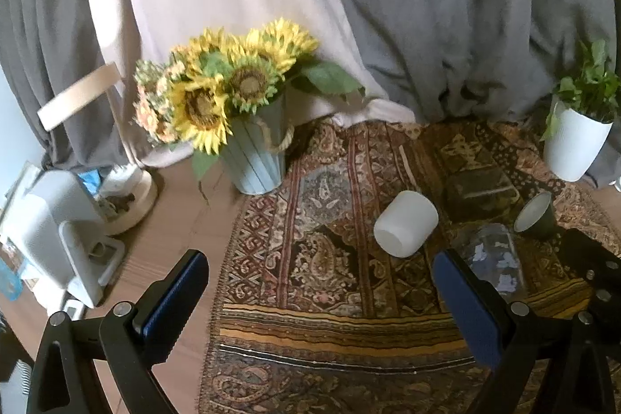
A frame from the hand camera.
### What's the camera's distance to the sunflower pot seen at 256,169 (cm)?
43.0 centimetres

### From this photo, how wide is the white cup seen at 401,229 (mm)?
84 millimetres

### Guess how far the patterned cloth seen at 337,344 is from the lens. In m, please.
0.255 metres

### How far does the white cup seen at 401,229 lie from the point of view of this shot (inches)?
12.1 inches

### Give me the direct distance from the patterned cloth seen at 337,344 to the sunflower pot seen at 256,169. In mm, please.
287 millimetres

